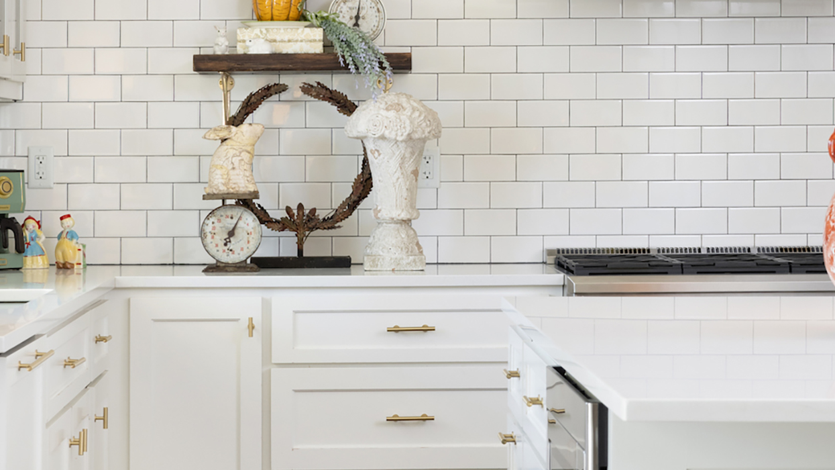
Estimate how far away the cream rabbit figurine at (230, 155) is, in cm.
507.4
